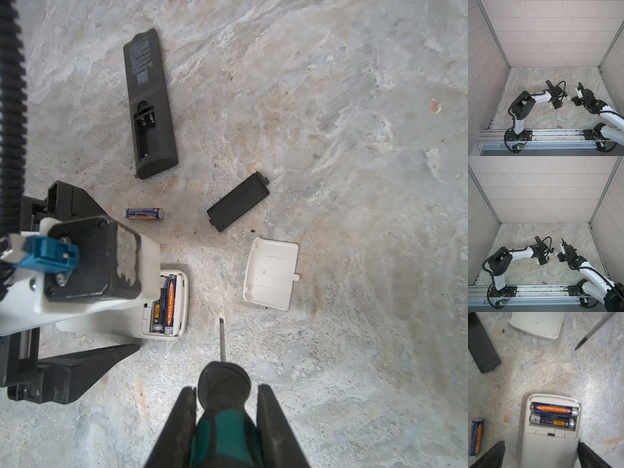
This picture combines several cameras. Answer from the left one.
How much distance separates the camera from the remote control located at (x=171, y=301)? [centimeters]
22.2 cm.
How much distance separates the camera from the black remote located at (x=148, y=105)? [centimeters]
27.1 cm.
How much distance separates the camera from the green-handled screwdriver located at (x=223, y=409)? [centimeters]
7.3 cm.
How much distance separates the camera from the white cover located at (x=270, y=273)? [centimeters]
20.8 cm.
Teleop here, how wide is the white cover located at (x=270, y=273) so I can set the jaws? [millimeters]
I'd say 43 mm.
